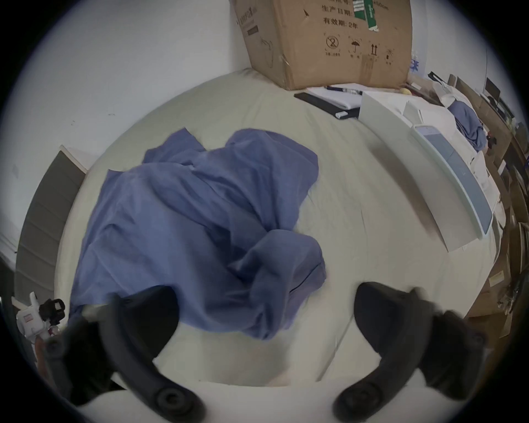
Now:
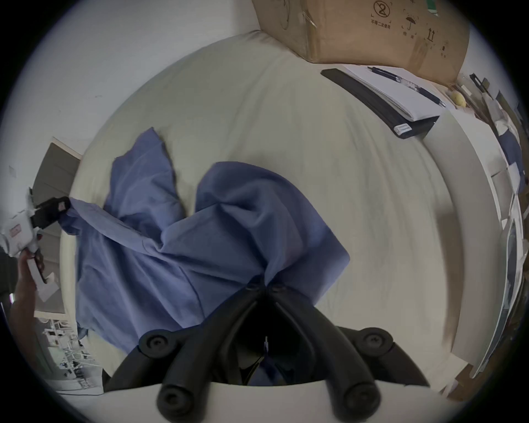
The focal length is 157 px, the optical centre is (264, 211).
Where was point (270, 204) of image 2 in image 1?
[266, 145]
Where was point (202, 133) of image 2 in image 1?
[222, 129]
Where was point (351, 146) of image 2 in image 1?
[308, 126]
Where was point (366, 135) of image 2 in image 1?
[317, 120]
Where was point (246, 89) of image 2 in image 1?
[247, 108]
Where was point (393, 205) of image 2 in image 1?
[335, 145]
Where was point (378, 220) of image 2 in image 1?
[327, 151]
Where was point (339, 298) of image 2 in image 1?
[312, 185]
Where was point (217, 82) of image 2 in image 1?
[226, 105]
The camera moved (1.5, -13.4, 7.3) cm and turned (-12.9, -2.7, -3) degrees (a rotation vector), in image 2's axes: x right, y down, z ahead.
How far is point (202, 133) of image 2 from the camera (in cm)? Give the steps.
Same point in image 1: (222, 129)
Lens distortion: too large to triangulate
Depth by eye ≈ 17.0 cm
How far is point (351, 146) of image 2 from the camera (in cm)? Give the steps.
Same point in image 1: (308, 126)
Lens distortion: too large to triangulate
Depth by eye ≈ 12.5 cm
